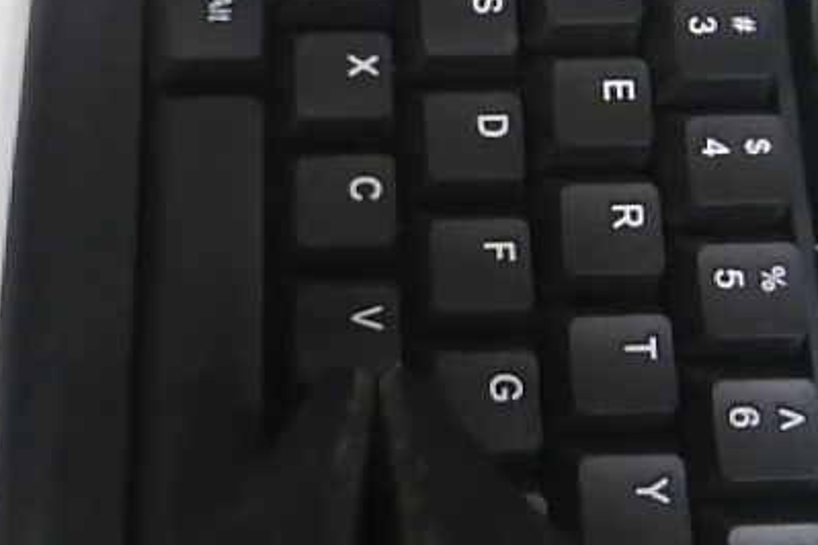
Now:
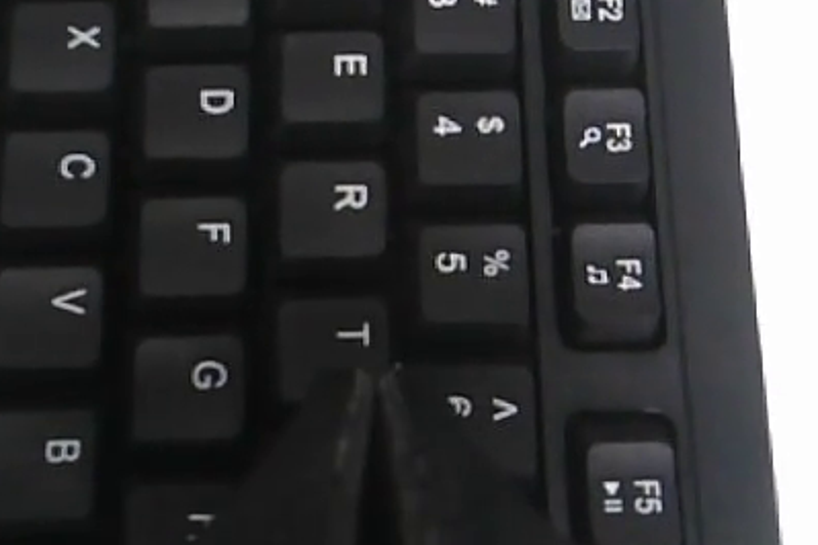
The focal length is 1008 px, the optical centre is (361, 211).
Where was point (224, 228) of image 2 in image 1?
[509, 247]
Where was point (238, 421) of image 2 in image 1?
[539, 433]
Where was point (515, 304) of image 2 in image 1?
[794, 318]
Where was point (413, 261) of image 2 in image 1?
[692, 277]
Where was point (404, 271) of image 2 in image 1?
[680, 287]
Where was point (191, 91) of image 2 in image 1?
[468, 116]
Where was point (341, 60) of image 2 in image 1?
[609, 85]
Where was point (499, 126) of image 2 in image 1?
[765, 147]
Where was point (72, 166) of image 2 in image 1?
[361, 189]
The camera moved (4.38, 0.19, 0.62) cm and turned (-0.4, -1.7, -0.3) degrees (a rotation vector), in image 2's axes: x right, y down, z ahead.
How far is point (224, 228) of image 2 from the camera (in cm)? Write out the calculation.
In image 1: (509, 247)
Lens distortion: small
Without the rotation = (509, 247) rotated by (0.4, 1.7, 0.3) degrees = (539, 241)
Disparity in x = 539 - 224 = 315 px
Pixels from centre = 539 - 361 = 178 px
Depth = (focal length * move right - pixels from centre * move ahead) / disparity = (1008 * 4.38 - 178 * 0.62) / 315 = (4415.04 - 110.36) / 315 = 4304.68 / 315 = 13.7 cm
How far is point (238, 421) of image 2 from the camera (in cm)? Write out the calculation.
In image 1: (539, 433)
Lens distortion: small
Without the rotation = (539, 433) rotated by (0.4, 1.7, 0.3) degrees = (569, 428)
Disparity in x = 569 - 238 = 331 px
Pixels from centre = 569 - 361 = 208 px
Depth = (focal length * move right - pixels from centre * move ahead) / disparity = (1008 * 4.38 - 208 * 0.62) / 331 = (4415.04 - 128.96) / 331 = 4286.08 / 331 = 12.9 cm
